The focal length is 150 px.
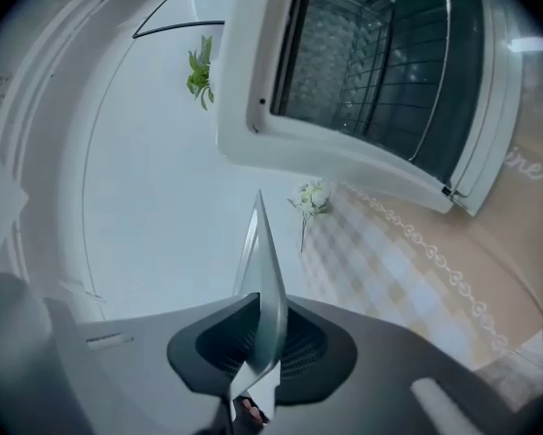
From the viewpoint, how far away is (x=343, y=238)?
0.361 m

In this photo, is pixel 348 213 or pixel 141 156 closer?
pixel 348 213

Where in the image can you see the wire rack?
[388,65]

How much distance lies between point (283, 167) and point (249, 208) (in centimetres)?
65.9

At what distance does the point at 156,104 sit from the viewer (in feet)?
1.937

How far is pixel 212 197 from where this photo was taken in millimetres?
697

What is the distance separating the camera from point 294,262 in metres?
0.786

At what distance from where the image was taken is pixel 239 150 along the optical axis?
7.1cm

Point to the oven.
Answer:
[388, 85]

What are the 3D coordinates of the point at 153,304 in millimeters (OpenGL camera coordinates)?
(-746, -547, -692)

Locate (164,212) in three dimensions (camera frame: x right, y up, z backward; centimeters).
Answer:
(-55.4, 3.2, -66.5)

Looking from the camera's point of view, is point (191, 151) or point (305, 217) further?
point (191, 151)

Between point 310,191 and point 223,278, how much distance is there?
63.8cm

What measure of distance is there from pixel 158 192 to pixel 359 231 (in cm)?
87.1

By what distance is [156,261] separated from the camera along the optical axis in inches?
26.69

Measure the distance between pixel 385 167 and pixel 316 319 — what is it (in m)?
0.104

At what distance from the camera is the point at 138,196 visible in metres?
0.631

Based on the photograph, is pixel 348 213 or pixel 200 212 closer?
pixel 348 213

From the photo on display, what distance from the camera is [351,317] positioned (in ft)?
0.213
